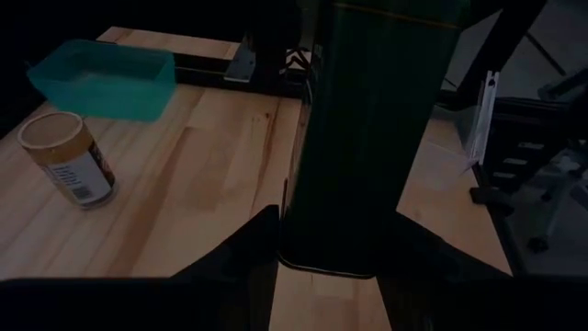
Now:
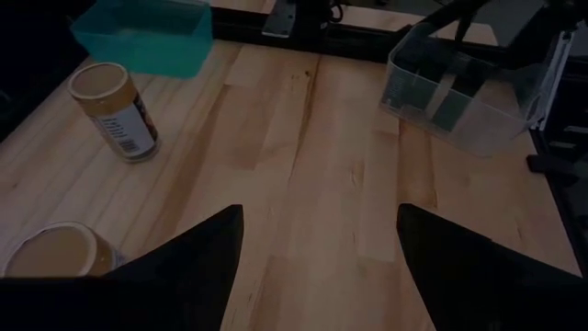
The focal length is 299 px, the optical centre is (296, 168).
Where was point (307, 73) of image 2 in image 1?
[267, 115]
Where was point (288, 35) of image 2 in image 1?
[248, 80]
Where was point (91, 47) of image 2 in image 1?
[48, 92]
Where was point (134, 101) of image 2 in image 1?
[89, 149]
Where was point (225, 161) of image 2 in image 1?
[184, 204]
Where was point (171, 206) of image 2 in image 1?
[126, 253]
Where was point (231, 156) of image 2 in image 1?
[191, 199]
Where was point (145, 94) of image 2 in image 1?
[104, 138]
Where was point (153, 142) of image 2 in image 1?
[110, 188]
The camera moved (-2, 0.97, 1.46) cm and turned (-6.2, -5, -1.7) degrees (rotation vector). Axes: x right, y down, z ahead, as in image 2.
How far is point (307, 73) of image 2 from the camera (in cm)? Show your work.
In image 1: (267, 115)
Lens distortion: small
With the camera's turn undone = (267, 115) rotated by (6.2, 5, 1.7) degrees = (295, 81)
Shift in x = 295 - 307 = -12 px
Pixels from centre = 295 - 296 = -1 px
Depth = (focal length * move right - pixels from centre * move ahead) / shift = (299 * (-2) - (-1) * 1.46) / (-12) = (-598 - (-1.46)) / (-12) = -596.54 / (-12) = 49.7 cm
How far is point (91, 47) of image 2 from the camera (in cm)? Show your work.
In image 1: (48, 92)
Lens distortion: small
With the camera's turn undone = (48, 92) rotated by (6.2, 5, 1.7) degrees = (84, 56)
Shift in y = 56 - 47 = 9 px, too small to triangulate
Depth ~ 45.7 cm
